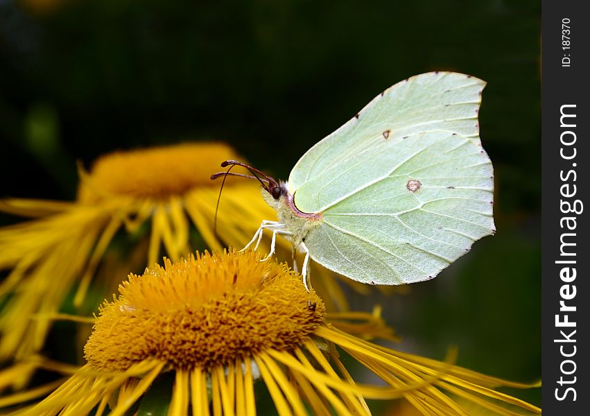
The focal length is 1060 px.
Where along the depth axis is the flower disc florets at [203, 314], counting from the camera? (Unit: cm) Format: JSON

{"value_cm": 14.4}

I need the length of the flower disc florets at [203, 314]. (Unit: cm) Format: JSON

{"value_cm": 3.1}

